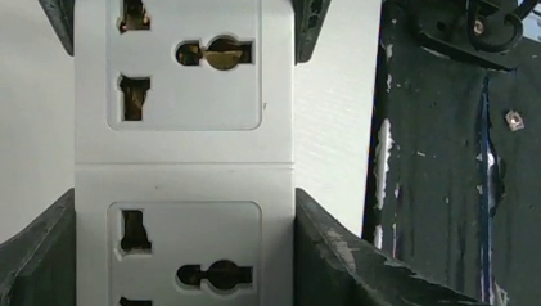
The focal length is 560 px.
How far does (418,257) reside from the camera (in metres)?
0.27

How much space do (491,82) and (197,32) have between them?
0.25m

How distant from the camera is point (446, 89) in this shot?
0.31 meters

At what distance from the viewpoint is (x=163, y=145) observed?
119mm

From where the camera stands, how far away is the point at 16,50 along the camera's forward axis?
220mm

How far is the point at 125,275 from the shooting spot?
0.389 feet

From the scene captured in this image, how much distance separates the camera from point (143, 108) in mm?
118

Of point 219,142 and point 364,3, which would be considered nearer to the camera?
point 219,142

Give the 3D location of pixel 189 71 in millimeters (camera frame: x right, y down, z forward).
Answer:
(-18, -18, 119)

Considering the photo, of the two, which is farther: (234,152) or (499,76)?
(499,76)

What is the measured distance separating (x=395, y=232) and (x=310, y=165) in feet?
0.17

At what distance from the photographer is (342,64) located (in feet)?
0.95

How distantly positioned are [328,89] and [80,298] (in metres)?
0.19

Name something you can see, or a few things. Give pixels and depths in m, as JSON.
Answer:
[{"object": "black base rail", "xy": [478, 181], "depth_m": 0.301}]

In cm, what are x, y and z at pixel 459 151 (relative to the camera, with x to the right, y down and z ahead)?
(9.6, -0.1, 30.3)

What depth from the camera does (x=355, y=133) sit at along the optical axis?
0.28 m

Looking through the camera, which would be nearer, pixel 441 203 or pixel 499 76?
pixel 441 203

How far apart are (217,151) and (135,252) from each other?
0.03 meters
